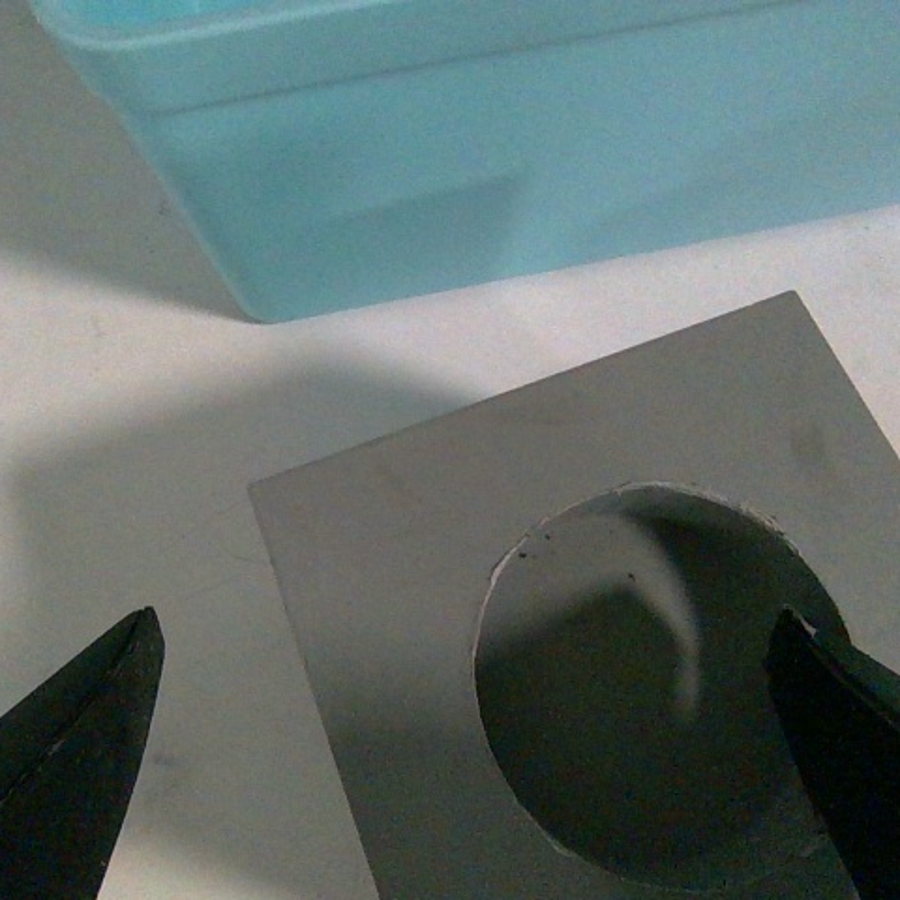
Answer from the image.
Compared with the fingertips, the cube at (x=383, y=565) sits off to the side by 9 mm to the left.
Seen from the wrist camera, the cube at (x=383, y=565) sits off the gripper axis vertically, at 8 mm up.
